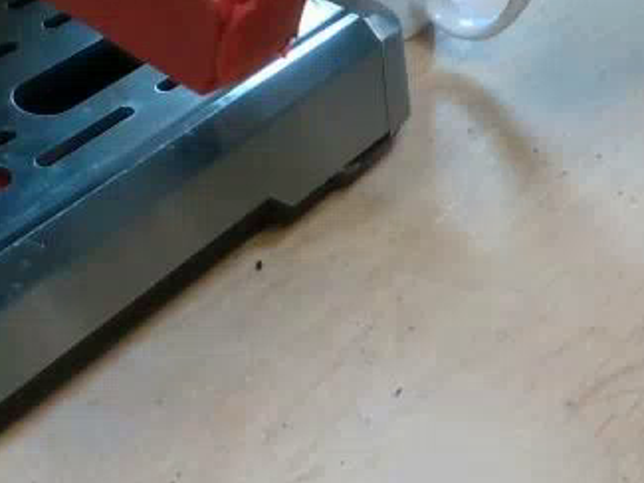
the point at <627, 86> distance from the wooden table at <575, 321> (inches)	5.5
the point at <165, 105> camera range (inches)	13.6
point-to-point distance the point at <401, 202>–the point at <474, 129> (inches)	2.1
